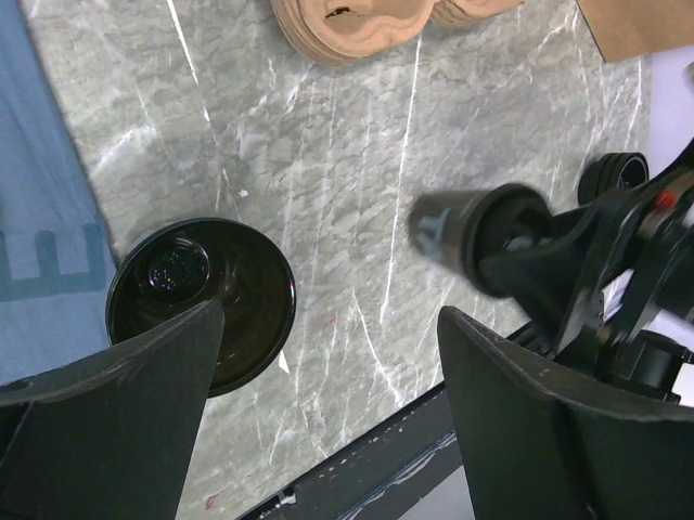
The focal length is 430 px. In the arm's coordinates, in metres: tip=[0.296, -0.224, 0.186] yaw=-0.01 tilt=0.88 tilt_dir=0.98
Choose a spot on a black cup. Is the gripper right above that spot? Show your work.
Black cup: pixel (196, 260)
Spot straight below the gripper: (205, 252)
Offset right in the picture ≈ -0.005 m
Offset up in the picture ≈ -0.005 m
Picture right, in the arm's axes = (cos(yaw), sin(yaw)) = (cos(-0.01), sin(-0.01)) = (1.000, -0.010)
Picture up, in the arm's axes = (-sin(yaw), cos(yaw)) = (0.010, 1.000)
Move = offset right × picture right + offset up × picture up = -0.005 × (1.000, -0.010) + (-0.005) × (0.010, 1.000) = (-0.005, -0.005) m
New position = tip + move = (0.296, -0.224) + (-0.005, -0.005) = (0.291, -0.229) m
Length of the move = √((-0.005)² + (-0.005)²) = 0.007 m
Lined up (within 0.02 m)? 0.007 < 0.02, so yes
